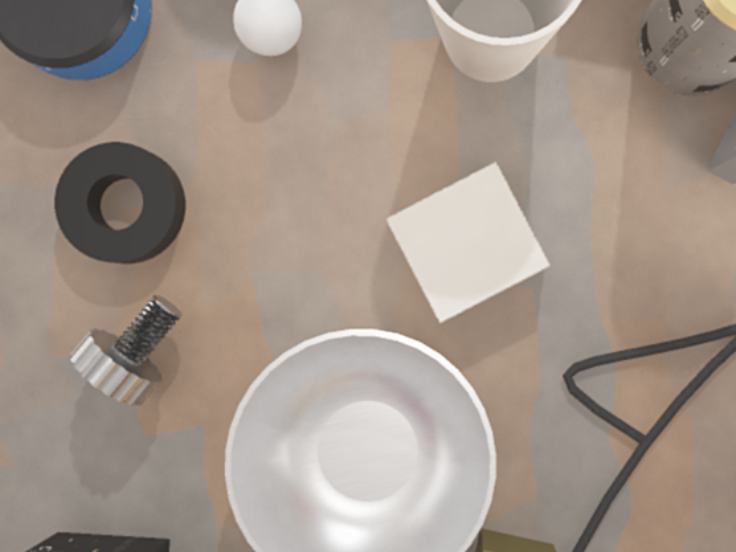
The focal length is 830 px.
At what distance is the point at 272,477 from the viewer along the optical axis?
483 mm

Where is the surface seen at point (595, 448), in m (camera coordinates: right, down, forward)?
(0.134, 0.102, 0.482)

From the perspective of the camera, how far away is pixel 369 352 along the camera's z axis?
47.4 cm

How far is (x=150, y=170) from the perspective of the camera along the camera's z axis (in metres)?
0.492

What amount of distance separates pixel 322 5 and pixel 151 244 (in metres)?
0.173

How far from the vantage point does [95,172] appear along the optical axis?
0.494 meters

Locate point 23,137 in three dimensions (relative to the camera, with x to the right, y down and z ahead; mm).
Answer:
(-204, -83, 519)

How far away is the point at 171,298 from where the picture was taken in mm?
508

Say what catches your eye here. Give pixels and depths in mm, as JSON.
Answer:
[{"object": "bolt", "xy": [127, 354], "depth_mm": 476}, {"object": "ball", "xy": [268, 20], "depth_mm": 469}, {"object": "cup", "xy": [501, 1], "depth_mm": 490}, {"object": "box", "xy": [467, 242], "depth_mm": 464}]

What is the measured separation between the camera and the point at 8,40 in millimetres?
484

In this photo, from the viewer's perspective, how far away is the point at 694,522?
475mm

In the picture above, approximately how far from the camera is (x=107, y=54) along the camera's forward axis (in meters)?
0.488

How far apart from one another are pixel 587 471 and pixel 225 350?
0.741ft
